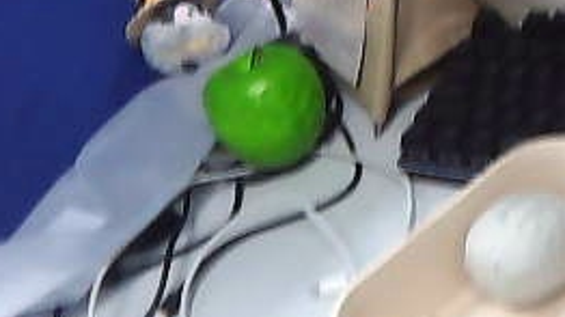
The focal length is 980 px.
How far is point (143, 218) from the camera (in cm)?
64.6
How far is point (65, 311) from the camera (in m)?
0.656
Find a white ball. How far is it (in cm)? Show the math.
Location: (527, 249)
Edge pixels: (528, 193), (528, 305)
Span in pixels = 305 − 193 = 112 px
Real span ≈ 6.0 cm
Distance = focal length × real span / span in pixels = 980 × 6.0 / 112 = 52.5 cm
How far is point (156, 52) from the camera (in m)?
0.721
